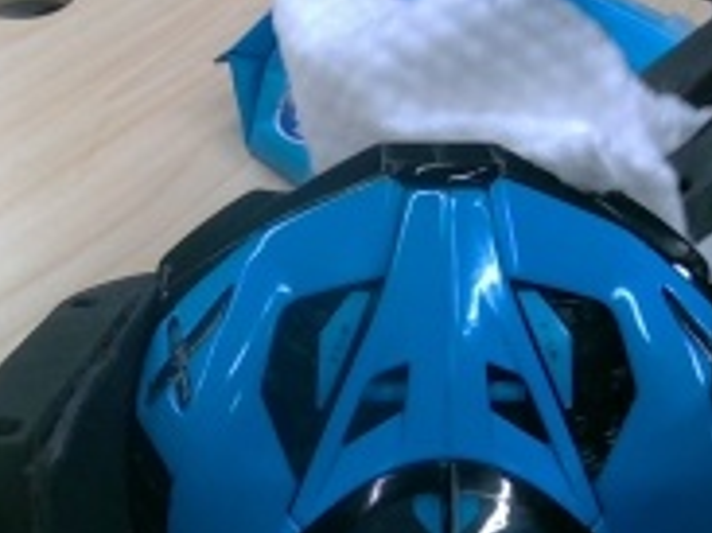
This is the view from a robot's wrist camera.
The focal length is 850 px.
- I'm checking: pixel <239, 13> further than 7 inches from the camera? (Y/N)
- Y
- Would you say pixel <188, 468> lies more than 1 inch from where the camera is? (Y/N)
- Y
- Estimate the distance from the camera to pixel <243, 531>.
- 3.0 inches
- Estimate how far from the lens pixel <157, 375> is.
- 3.3 inches
- Report the depth value at pixel <449, 484>.
- 2.9 inches
- is the camera less than 2 inches away from pixel <601, 340>
(Y/N)
- N
